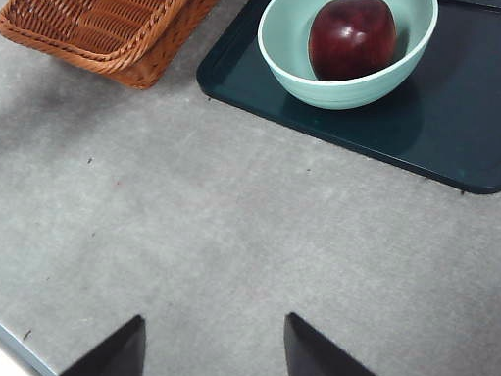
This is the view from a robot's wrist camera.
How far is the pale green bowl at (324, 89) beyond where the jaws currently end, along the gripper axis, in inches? About 8in.
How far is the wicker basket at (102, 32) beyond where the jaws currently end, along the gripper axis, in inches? About 16in.
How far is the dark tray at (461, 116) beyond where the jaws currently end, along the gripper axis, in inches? About 8in.
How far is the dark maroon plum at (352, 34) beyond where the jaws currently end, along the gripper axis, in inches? About 9in.
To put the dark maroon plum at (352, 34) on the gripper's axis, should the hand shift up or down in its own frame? You'd move up.
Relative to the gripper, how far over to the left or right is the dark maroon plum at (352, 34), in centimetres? 9cm to the right, roughly.
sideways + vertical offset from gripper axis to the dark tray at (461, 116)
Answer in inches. It's 7in to the right and 1in up in the gripper's frame.
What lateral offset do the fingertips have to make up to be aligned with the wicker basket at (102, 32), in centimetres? Estimate: 11cm to the left.
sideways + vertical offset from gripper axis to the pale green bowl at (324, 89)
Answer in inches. It's 3in to the right and 2in up.
